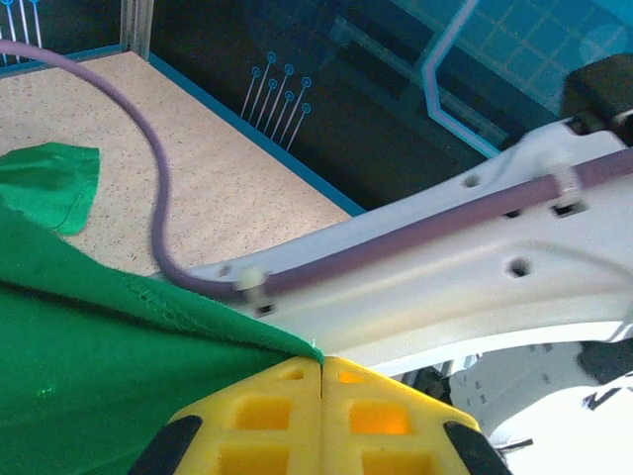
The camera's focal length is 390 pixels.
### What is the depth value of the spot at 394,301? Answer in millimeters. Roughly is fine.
119 millimeters.

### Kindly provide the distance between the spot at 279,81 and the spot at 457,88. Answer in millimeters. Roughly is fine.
292 millimeters.

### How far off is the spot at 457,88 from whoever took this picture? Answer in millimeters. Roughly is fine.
532 millimeters.

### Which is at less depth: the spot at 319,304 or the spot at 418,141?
The spot at 319,304.

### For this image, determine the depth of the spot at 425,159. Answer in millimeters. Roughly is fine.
608 millimeters.

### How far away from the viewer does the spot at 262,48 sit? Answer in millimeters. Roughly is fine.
637 millimeters.

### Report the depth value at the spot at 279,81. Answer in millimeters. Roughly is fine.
655 millimeters.

